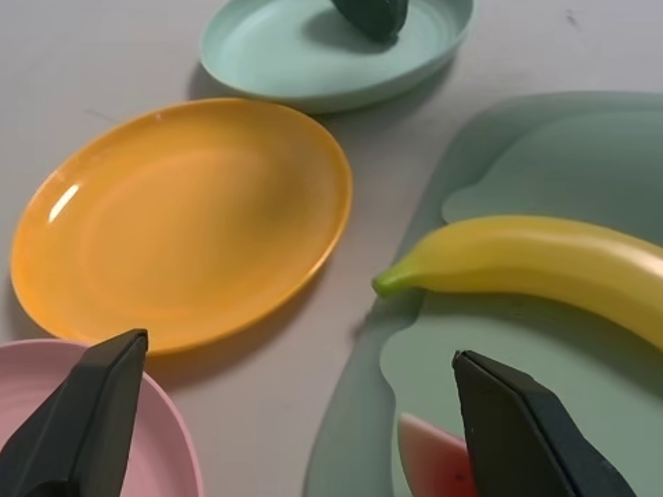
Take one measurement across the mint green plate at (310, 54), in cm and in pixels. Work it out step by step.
Actual size ≈ 18.3 cm
Opposite edges: (201, 54), (453, 54)
Size in the image = 453 − 201 = 252 px
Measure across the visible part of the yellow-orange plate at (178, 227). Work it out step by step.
Actual size ≈ 20.2 cm
Opposite edges: (19, 296), (343, 157)
Size in the image = √((343 − 19)² + (296 − 157)²) = 353 px
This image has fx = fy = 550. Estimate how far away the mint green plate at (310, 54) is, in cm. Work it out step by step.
Depth = focal length × actual size ÷ size in the image = 550 × 18.3 ÷ 252 = 39.9 cm
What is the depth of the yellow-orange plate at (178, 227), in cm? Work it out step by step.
Depth = focal length × actual size ÷ size in the image = 550 × 20.2 ÷ 353 = 31.5 cm
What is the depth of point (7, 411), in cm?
27.7
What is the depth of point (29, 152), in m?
0.429
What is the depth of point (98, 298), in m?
0.309
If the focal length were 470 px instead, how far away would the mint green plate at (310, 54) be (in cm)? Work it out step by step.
Depth = focal length × actual size ÷ size in the image = 470 × 18.3 ÷ 252 = 34.1 cm
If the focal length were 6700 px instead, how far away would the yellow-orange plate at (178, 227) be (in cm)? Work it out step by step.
Depth = focal length × actual size ÷ size in the image = 6700 × 20.2 ÷ 353 = 383.4 cm
